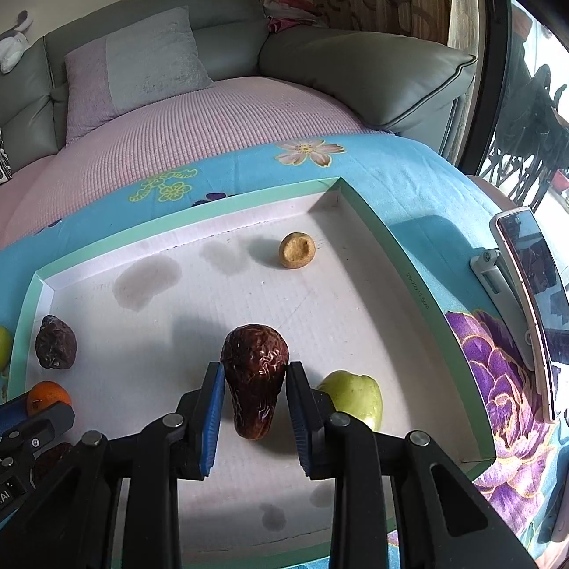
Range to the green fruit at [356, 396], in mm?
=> Approximately 104 millimeters
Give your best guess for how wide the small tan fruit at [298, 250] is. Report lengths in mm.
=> Approximately 25 millimeters
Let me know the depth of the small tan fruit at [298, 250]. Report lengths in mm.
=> Approximately 176 millimeters
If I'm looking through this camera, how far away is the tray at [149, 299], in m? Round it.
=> Approximately 0.19 meters
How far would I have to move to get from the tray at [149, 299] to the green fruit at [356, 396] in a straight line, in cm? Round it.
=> Approximately 16 centimeters
